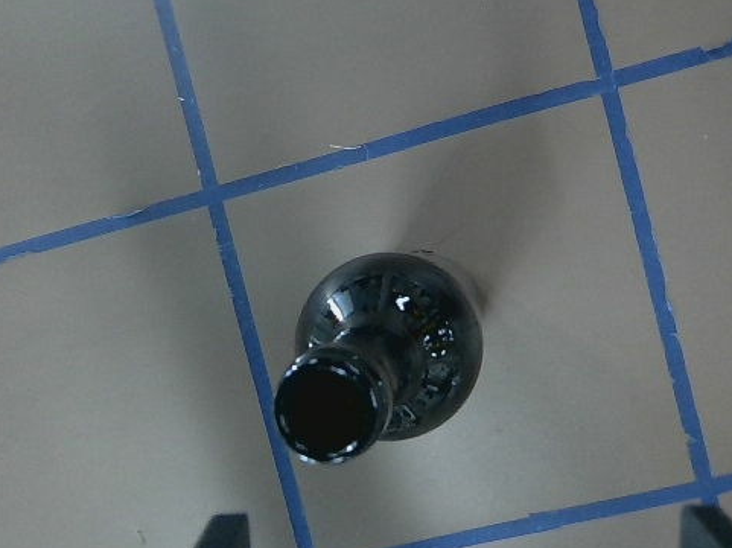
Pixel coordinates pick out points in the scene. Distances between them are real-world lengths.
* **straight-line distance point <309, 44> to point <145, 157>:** 122 mm.
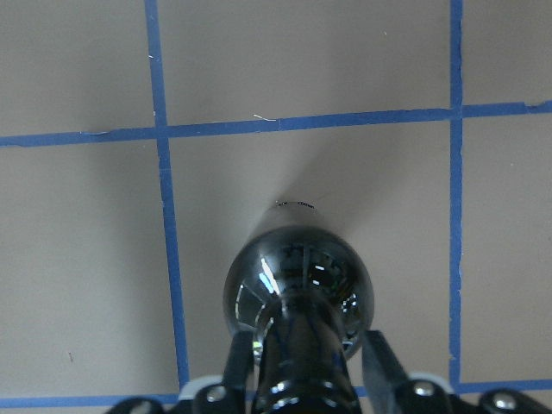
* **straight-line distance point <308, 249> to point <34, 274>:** 288 mm.
